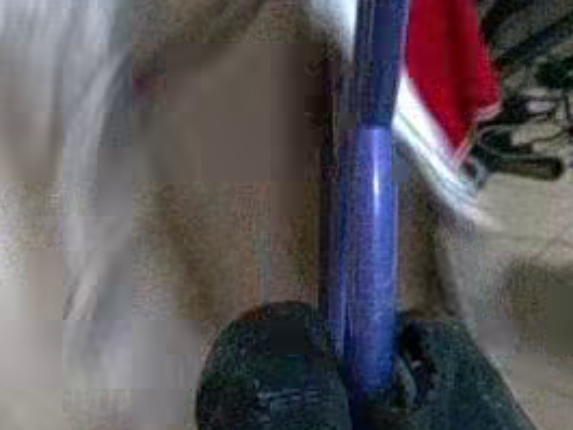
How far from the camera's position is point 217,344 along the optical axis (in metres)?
0.086

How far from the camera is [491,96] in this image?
0.806m

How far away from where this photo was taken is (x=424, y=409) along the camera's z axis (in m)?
0.073

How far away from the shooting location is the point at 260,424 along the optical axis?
2.69 inches

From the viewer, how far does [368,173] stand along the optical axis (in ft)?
0.286

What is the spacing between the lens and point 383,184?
0.087 meters
